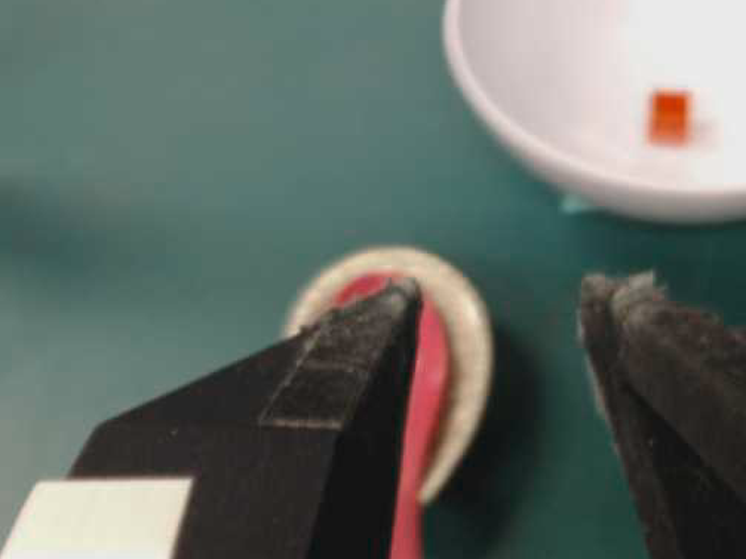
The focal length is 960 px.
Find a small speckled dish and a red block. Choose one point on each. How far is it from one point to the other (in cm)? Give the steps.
Small speckled dish: at (469, 344), depth ≈ 29.3 cm
Red block: at (669, 116), depth ≈ 34.1 cm
Gap in the image plane ≈ 10.6 cm
Depth gap = 34.1 - 29.3 = 4.8 cm
Straight-line distance = √(gap in the image plane² + depth gap²) = √(10.6² + 4.8²) = 11.6 cm
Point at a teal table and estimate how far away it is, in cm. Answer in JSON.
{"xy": [171, 92], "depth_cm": 40.4}
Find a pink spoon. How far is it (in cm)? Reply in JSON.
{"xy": [426, 387], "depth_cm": 29.1}
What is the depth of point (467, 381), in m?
0.29
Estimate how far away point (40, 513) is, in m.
0.08
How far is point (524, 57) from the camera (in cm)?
35.5
